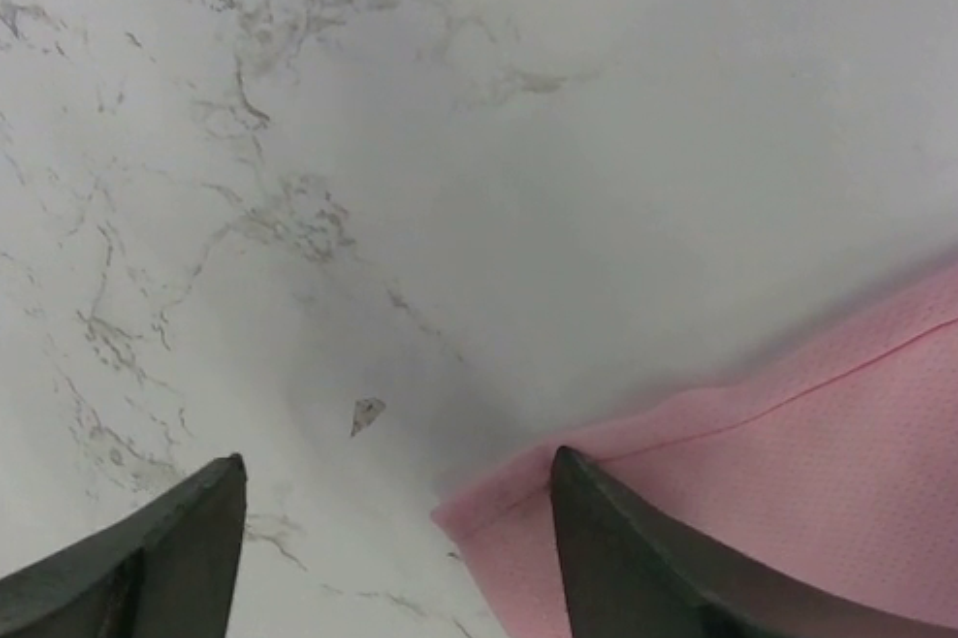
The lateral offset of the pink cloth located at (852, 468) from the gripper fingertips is 0.079 m right.
